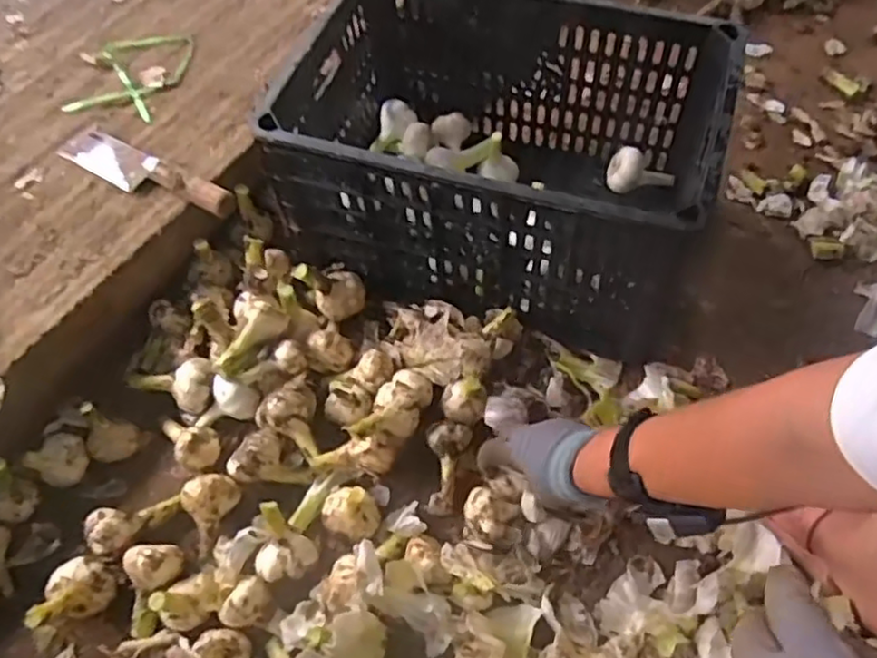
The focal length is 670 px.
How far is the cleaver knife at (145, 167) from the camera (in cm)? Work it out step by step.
Opposite edges: (67, 140), (228, 214)
Actual size parallel to the image plane ≈ 19.7 cm
Size in the image = sqrt((228 - 67)^2 + (214 - 140)^2) = 177 px
Distance = focal length * actual size / size in the image = 670 * 19.7 / 177 = 74.6 cm
